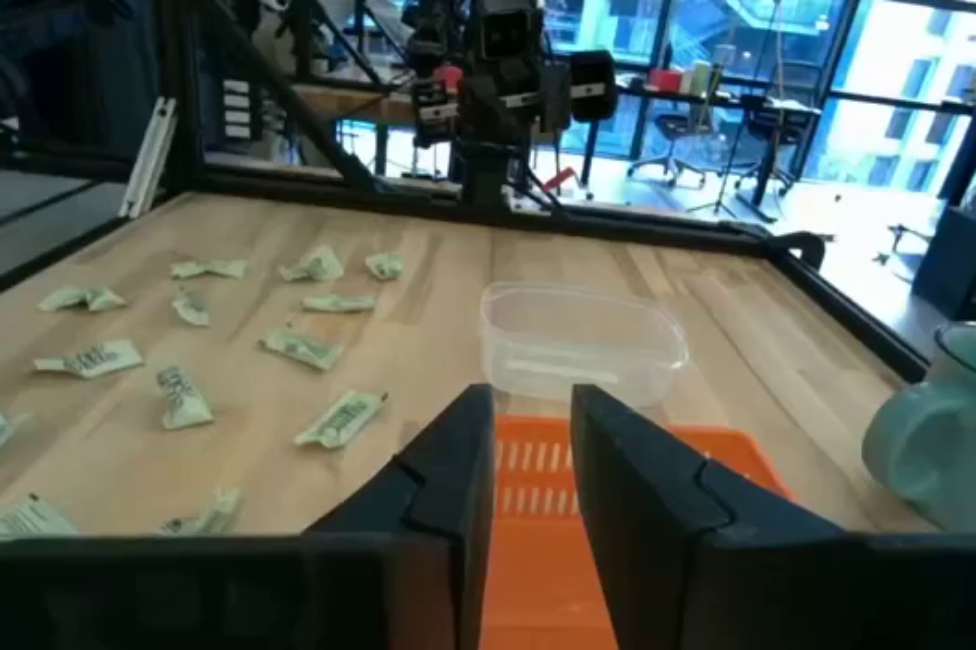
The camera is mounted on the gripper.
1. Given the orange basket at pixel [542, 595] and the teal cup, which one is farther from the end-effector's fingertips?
The teal cup.
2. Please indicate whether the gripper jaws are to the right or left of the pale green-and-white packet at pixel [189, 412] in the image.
Right.
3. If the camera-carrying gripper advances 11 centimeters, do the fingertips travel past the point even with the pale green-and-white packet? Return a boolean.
False
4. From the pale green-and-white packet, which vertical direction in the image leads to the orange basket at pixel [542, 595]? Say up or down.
Down.
